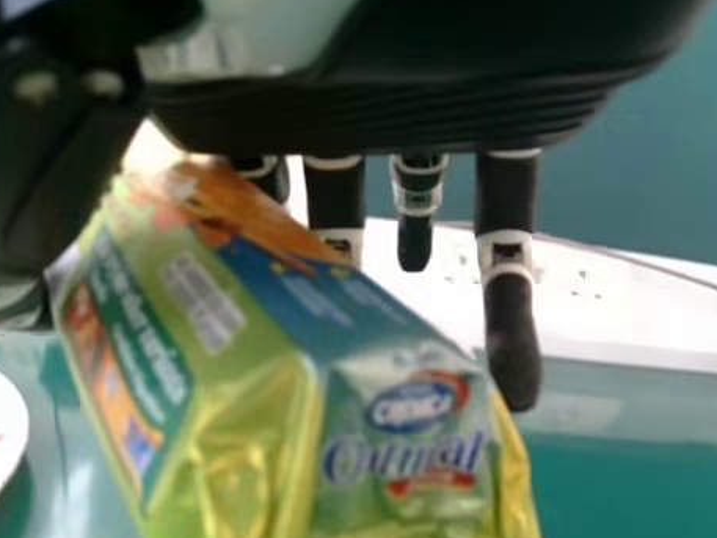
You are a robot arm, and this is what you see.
Operator: Out of pixel column 687, row 493 and pixel column 607, row 416, which is closer in?
Options: pixel column 687, row 493 | pixel column 607, row 416
Robot: pixel column 687, row 493
Operator: how far away is pixel column 41, row 370 from the camera in this shot
Options: 16.8 centimetres | 153.6 centimetres | 35.2 centimetres | 73.5 centimetres
Robot: 35.2 centimetres
Operator: Tell me which of pixel column 650, row 298 and pixel column 626, row 443 sits nearer to the lens.
Options: pixel column 626, row 443 | pixel column 650, row 298
Robot: pixel column 626, row 443
Operator: How far apart are pixel column 650, row 298 and pixel column 41, row 370 in real space, point to point?
Options: 52.1 centimetres | 34.5 centimetres
Robot: 52.1 centimetres
Operator: Taking pixel column 582, row 480 as the reference, how far behind it is pixel column 686, row 189 in depth?
Options: 9.9 centimetres | 29.9 centimetres | 17.2 centimetres | 51.9 centimetres
Robot: 29.9 centimetres
